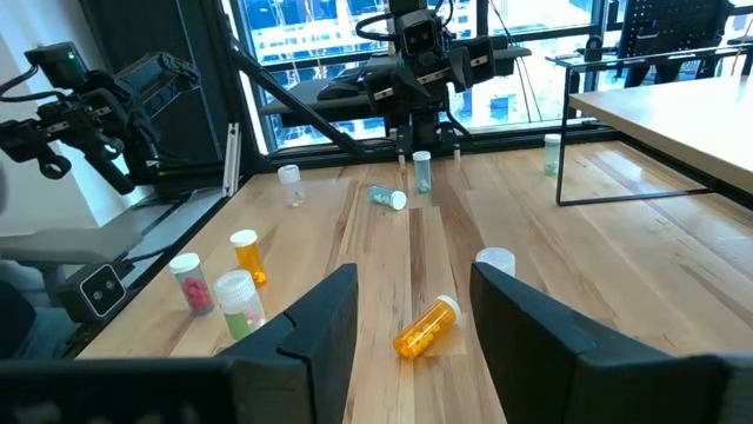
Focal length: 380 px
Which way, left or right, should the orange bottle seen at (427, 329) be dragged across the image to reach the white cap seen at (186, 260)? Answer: left
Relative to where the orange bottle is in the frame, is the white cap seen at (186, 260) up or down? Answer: up
